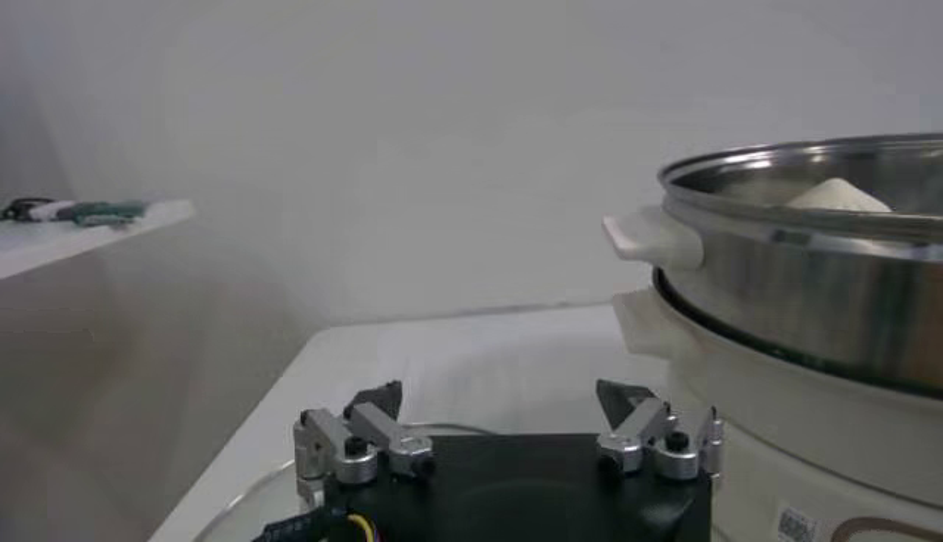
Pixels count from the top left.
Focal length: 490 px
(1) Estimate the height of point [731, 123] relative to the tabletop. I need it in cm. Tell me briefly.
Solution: Point [731, 123] is 23 centimeters above the tabletop.
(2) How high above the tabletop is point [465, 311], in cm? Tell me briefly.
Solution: Relative to the tabletop, the height of point [465, 311] is 0 centimeters.
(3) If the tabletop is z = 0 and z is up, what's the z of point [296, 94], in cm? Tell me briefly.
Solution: Measured up from the tabletop, point [296, 94] is at 32 centimeters.
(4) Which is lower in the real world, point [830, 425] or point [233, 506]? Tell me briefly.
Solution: Of point [830, 425] and point [233, 506], point [233, 506] is lower.
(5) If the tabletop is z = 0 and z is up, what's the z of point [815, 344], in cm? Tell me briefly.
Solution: Point [815, 344] is 17 centimeters above the tabletop.
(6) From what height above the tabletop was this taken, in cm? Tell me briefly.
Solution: The lens's height over the tabletop is 28 centimeters.
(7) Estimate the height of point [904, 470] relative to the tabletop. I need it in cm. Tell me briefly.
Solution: Relative to the tabletop, the height of point [904, 470] is 12 centimeters.
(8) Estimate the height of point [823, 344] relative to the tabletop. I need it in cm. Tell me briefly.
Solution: Point [823, 344] is 17 centimeters above the tabletop.
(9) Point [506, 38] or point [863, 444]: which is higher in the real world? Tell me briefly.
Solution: Of point [506, 38] and point [863, 444], point [506, 38] is higher.
